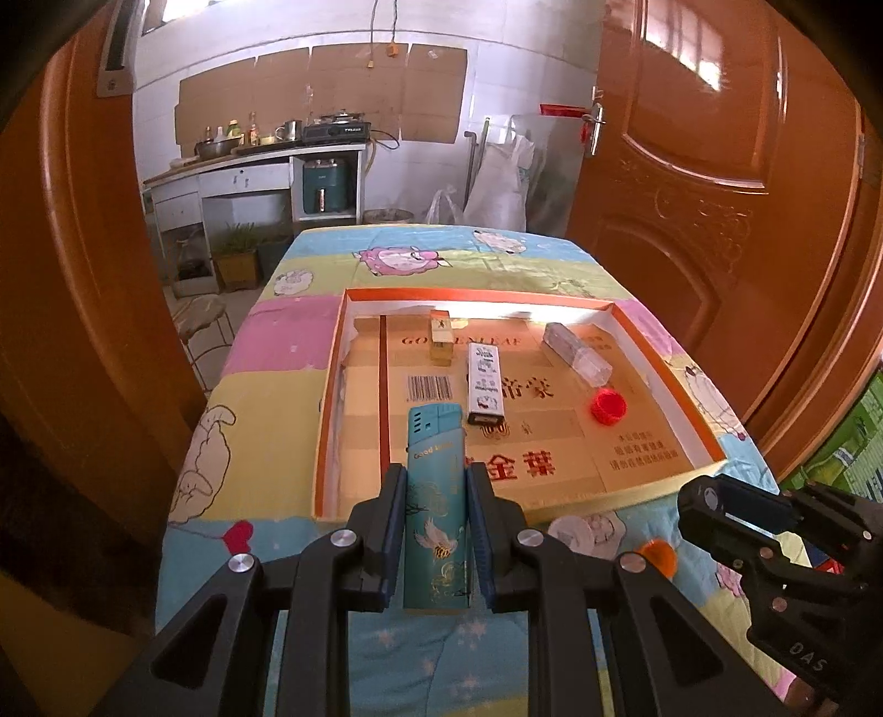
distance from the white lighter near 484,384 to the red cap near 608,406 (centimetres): 11
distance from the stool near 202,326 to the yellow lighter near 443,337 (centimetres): 105
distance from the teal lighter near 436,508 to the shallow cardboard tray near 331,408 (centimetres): 13
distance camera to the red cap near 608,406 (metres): 0.26
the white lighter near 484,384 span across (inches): 1
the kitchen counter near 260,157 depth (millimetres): 1104
